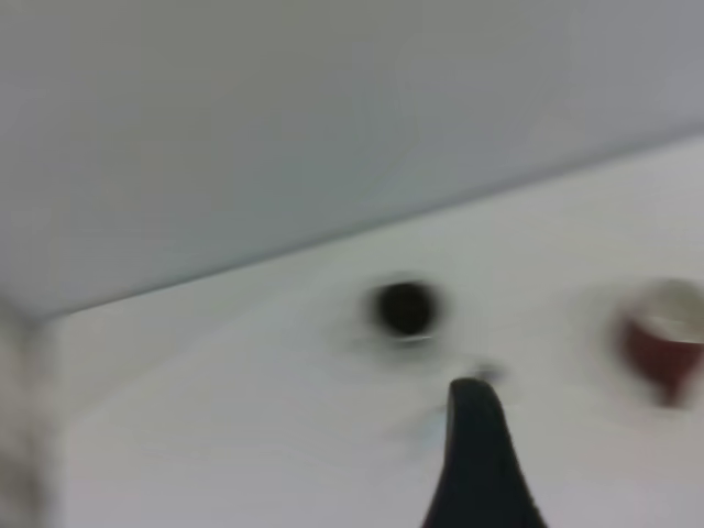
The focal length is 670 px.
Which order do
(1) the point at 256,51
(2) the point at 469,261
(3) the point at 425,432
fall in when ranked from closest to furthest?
(1) the point at 256,51 → (3) the point at 425,432 → (2) the point at 469,261

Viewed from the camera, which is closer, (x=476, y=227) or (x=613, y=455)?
(x=613, y=455)

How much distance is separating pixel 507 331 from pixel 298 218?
276mm

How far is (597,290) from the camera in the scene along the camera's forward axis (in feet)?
2.53

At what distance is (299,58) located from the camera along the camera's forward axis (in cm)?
62.0

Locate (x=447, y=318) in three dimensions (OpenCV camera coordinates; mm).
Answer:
(101, 54, 772)

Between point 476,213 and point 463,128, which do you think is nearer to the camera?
point 463,128

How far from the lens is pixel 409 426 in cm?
70.4

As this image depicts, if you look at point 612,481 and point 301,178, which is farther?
point 301,178

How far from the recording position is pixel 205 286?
0.83m

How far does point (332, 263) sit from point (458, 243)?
157mm

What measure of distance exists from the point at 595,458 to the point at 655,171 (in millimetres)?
395

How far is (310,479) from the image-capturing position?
0.68m

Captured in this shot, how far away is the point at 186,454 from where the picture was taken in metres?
0.71

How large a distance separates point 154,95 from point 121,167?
0.10 meters

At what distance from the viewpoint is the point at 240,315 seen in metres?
0.81

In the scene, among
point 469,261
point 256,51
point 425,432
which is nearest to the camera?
point 256,51

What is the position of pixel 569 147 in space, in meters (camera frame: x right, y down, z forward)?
(0.259, -0.153, 0.836)

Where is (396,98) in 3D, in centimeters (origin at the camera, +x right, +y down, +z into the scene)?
(3.8, -17.8, 69.3)

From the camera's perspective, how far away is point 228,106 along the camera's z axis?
64.1 centimetres

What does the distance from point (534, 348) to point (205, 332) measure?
377mm

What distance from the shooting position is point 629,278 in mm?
776

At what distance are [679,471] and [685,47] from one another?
45.4 centimetres
